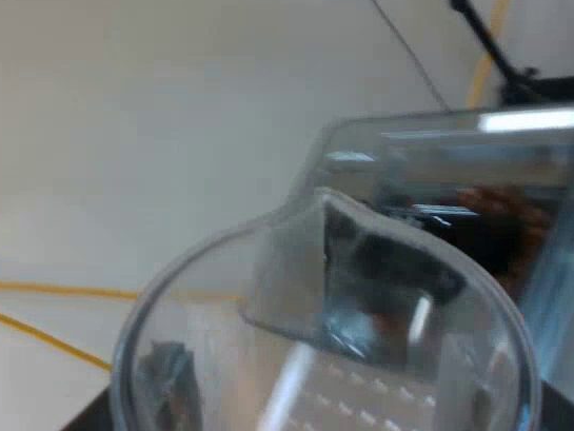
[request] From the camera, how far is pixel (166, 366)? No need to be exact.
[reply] ~10 cm
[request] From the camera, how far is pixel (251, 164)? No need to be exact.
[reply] ~114 cm
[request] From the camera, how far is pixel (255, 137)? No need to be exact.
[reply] ~114 cm
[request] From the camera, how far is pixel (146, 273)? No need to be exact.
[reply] ~107 cm
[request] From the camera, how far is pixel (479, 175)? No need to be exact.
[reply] ~36 cm
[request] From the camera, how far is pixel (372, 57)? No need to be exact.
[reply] ~123 cm
